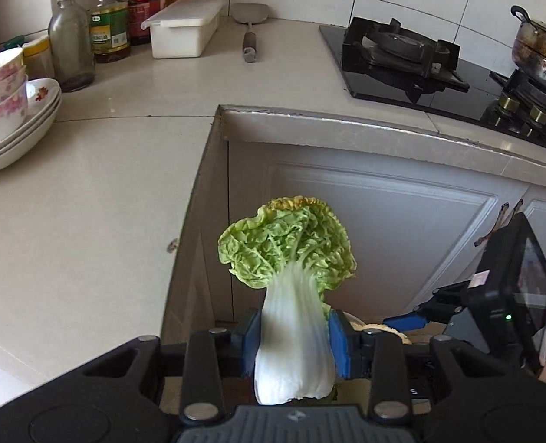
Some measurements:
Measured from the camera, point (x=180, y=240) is 23.7cm away.
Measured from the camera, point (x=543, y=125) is 51.1cm away.
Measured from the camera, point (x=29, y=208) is 24.5cm away.
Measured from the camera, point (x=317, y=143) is 42.3cm away.
